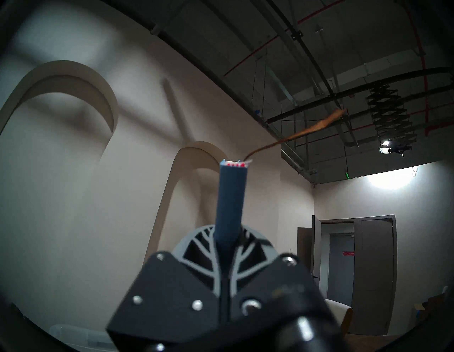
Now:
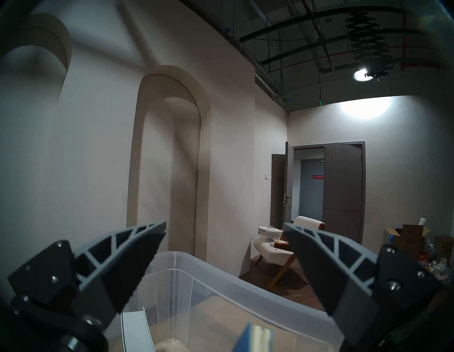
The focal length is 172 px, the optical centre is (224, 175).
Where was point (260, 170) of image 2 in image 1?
[285, 245]
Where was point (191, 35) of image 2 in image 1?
[224, 116]
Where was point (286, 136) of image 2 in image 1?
[312, 209]
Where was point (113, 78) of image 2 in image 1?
[153, 148]
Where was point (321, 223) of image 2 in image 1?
[348, 307]
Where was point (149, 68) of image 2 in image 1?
[186, 142]
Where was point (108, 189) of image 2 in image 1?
[127, 249]
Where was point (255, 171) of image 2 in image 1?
[279, 245]
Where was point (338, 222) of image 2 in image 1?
[368, 304]
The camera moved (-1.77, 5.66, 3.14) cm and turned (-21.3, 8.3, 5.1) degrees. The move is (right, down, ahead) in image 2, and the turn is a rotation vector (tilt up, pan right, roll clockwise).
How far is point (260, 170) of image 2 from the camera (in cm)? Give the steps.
Same point in image 1: (285, 245)
Lens distortion: small
With the camera's turn undone = (285, 245) rotated by (21.3, -8.3, -5.1) degrees = (257, 172)
Parallax in x = 257 − 260 = -3 px, too small to triangulate
Depth ≈ 302.7 cm
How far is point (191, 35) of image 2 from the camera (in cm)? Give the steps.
Same point in image 1: (224, 116)
Lens distortion: too large to triangulate
Depth ≈ 157.9 cm
